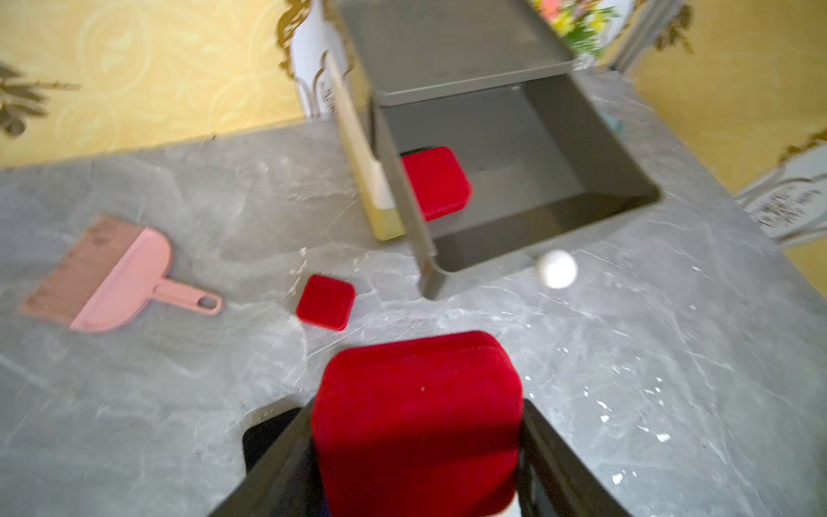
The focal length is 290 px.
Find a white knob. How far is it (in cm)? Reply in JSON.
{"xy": [555, 266], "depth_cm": 21.3}
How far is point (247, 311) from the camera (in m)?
0.344
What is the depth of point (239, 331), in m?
0.334
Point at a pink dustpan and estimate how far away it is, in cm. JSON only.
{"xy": [136, 282], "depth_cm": 33.6}
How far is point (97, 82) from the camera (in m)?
0.361
